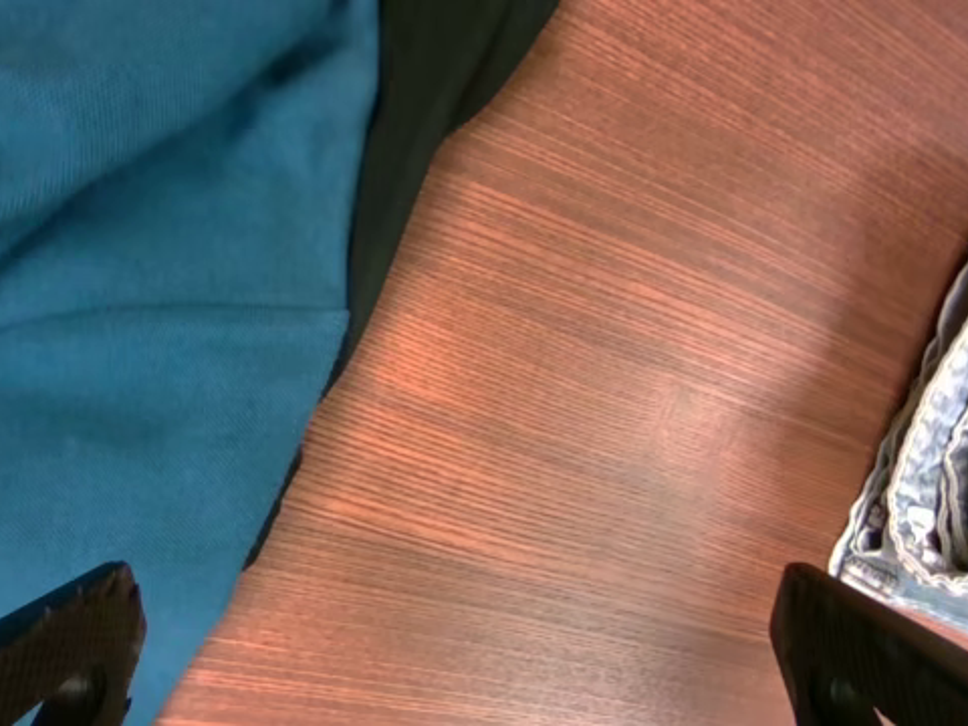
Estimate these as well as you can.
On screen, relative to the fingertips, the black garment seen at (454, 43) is higher.
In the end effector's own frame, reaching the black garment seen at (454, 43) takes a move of 0.002 m to the left, 0.073 m up and 0.150 m forward.
